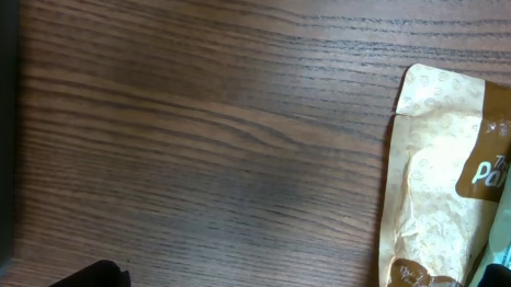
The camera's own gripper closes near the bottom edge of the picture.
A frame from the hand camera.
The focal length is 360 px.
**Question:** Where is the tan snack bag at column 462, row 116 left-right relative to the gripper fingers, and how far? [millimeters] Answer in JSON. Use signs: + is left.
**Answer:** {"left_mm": -90}

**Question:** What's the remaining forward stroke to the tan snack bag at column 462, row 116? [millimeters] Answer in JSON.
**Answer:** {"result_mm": 107}

